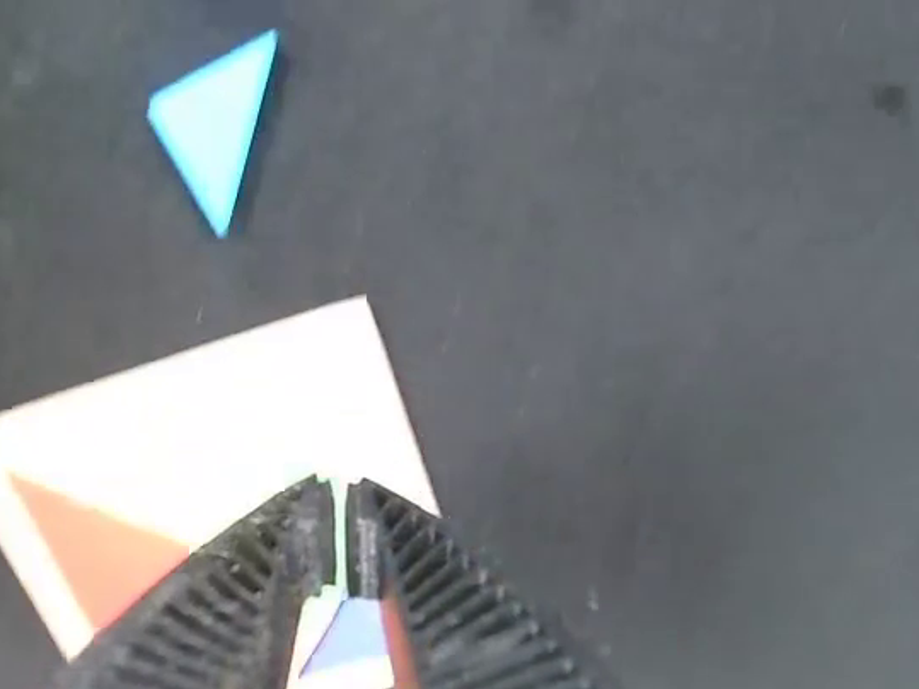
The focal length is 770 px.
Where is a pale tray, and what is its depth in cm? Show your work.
Location: (242, 411)
Edge pixels: (0, 547), (396, 389)
Apparent size = sqrt((396 - 0)^2 + (547 - 389)^2) = 426 px
Real size ≈ 12.9 cm
Depth = focal length * real size / apparent size = 770 * 12.9 / 426 = 23.3 cm
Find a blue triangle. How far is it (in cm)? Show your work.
Location: (215, 125)
Edge pixels: (147, 107), (254, 135)
Apparent size = sqrt((254 - 147)^2 + (135 - 107)^2) = 111 px
Real size ≈ 2.8 cm
Depth = focal length * real size / apparent size = 770 * 2.8 / 111 = 19.4 cm
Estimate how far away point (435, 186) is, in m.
0.216
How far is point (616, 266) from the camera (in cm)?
23.0
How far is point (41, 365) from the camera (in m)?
0.220
